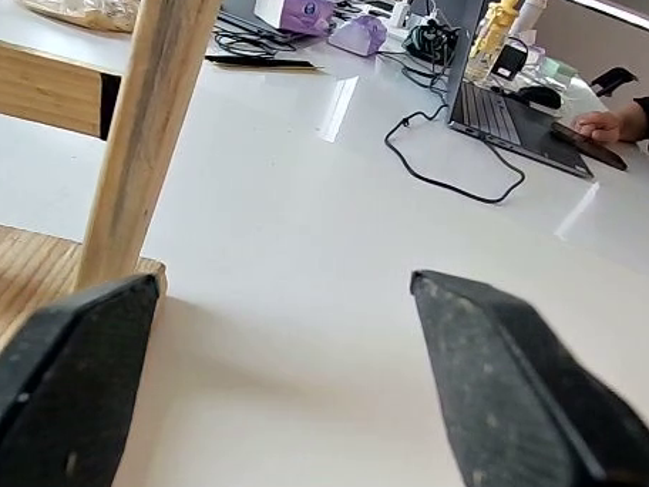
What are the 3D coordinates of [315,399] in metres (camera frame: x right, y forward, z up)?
(-0.005, 0.211, -0.077)

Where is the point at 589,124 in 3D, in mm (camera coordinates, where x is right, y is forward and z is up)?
(506, 863, 226)

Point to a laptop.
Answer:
(517, 123)

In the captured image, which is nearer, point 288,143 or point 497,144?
point 288,143

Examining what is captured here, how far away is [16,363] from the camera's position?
0.191ft

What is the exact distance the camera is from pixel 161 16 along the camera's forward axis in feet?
0.40

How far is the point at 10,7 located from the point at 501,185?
60.1 cm

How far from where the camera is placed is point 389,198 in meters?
0.40

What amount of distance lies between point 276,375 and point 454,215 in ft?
0.88

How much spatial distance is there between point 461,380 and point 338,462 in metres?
0.14

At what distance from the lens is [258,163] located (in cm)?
37.8

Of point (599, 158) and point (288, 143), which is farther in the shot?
point (599, 158)

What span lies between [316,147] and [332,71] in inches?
11.16

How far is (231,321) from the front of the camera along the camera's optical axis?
0.23 m

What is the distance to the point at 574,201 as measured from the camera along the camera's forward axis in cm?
54.7

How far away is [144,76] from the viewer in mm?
130

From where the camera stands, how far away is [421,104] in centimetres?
67.3
